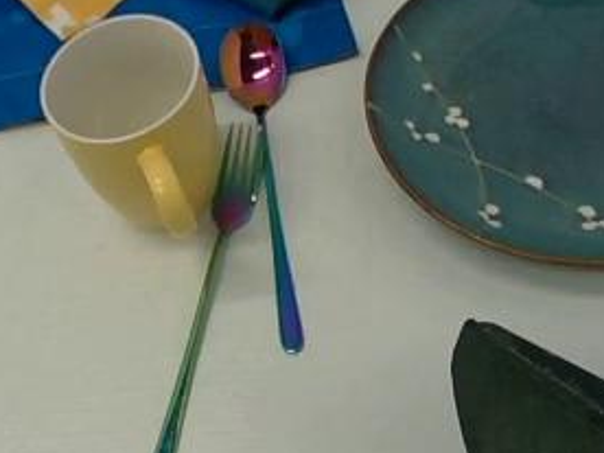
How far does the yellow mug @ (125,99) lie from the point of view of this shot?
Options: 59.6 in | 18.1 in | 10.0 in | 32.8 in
18.1 in
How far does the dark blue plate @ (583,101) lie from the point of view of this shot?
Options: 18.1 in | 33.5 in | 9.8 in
18.1 in
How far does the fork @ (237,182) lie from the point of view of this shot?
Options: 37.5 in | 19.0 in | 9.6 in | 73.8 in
19.0 in
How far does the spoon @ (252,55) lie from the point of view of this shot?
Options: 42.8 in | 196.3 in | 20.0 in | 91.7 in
20.0 in
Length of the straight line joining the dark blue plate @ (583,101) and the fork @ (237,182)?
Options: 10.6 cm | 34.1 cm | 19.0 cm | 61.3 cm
19.0 cm
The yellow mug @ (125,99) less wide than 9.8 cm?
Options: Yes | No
Yes
